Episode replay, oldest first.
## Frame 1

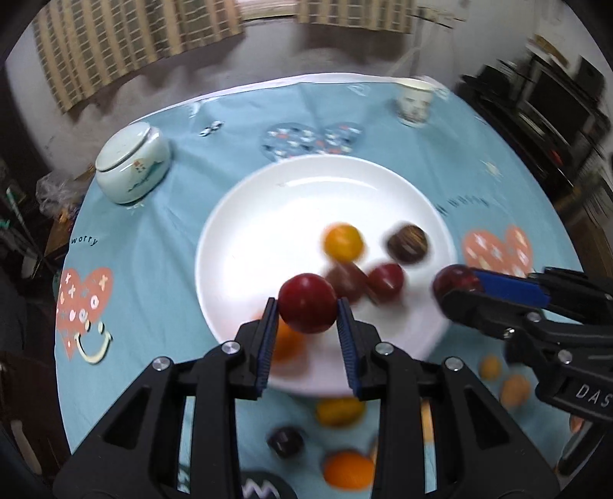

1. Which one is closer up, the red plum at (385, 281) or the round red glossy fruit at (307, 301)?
round red glossy fruit
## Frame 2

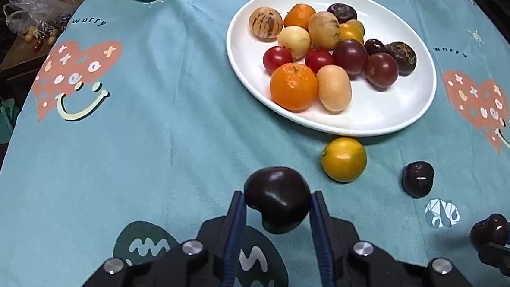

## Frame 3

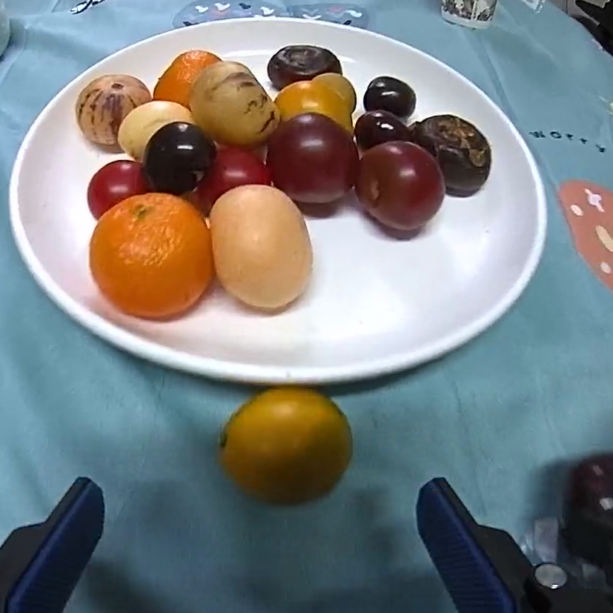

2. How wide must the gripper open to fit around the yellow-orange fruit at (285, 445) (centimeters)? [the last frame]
4.0
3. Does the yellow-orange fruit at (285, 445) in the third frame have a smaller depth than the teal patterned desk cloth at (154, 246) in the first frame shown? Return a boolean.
true
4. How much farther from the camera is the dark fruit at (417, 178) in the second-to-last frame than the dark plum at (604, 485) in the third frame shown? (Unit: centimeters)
10.1
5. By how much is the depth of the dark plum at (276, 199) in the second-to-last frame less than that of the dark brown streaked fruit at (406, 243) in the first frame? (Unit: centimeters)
10.3
